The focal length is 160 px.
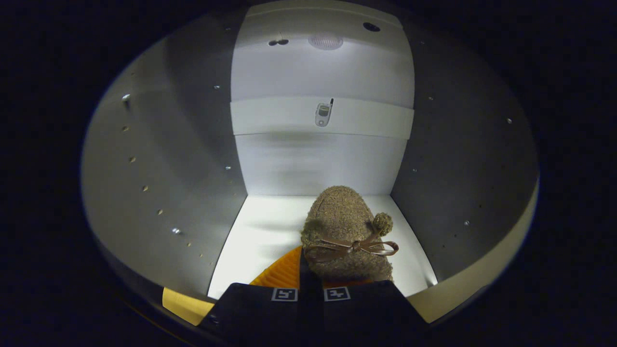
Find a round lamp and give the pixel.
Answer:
(326, 41)

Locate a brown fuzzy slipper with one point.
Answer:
[342,226]

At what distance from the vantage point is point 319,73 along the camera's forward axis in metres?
0.201

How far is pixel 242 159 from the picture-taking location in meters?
0.293

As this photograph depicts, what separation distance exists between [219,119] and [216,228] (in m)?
0.200

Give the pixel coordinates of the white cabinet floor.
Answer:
(260, 241)

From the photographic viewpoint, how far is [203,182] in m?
0.182

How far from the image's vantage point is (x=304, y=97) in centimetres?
22.7

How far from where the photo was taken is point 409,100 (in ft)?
0.719

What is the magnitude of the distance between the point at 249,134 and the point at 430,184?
1.088 ft

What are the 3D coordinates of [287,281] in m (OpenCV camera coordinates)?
(-0.015, 0.070, 0.075)

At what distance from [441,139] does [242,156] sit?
35.6 centimetres

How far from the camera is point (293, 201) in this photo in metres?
0.331

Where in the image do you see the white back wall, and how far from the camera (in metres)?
(318, 164), 0.303 metres

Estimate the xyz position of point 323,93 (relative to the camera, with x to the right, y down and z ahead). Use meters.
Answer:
(0.018, -0.163, 0.223)

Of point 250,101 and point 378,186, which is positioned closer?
point 250,101

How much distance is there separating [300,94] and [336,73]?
7.6 centimetres

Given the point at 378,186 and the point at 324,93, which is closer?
the point at 324,93

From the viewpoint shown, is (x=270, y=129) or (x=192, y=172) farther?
(x=270, y=129)

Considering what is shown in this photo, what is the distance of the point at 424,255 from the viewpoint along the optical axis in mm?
190

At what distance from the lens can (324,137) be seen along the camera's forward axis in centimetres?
27.0
